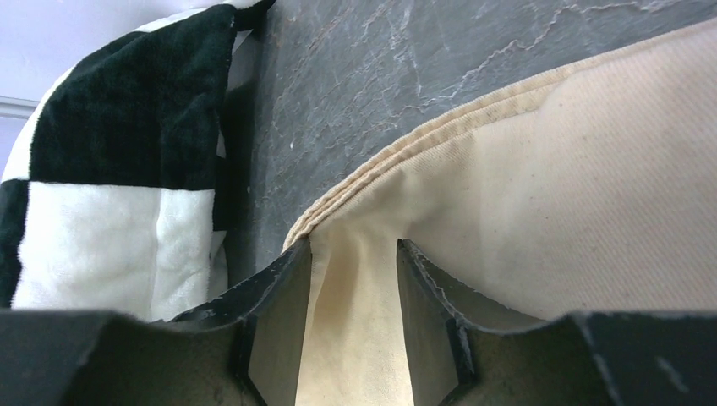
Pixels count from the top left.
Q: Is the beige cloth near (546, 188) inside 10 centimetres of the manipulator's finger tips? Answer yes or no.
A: yes
